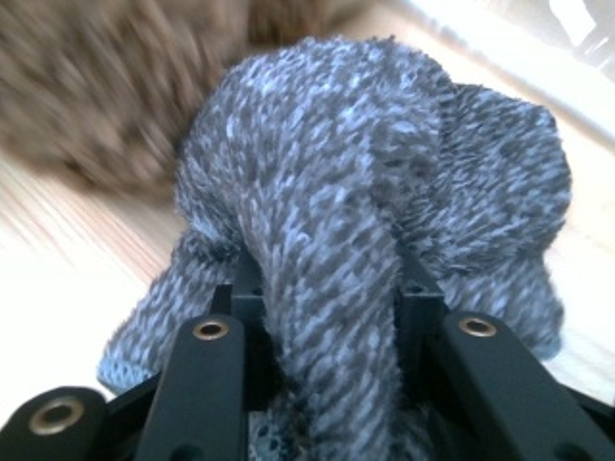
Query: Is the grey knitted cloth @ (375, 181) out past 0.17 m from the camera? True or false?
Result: False
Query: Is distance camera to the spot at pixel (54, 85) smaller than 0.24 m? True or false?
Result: True
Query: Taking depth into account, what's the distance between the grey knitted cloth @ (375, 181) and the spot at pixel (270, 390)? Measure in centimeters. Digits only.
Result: 4.3
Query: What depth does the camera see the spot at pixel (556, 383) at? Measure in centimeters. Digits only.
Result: 5.9
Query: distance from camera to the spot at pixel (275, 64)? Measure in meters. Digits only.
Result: 0.086
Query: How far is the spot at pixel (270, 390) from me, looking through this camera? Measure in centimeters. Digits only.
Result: 7.7
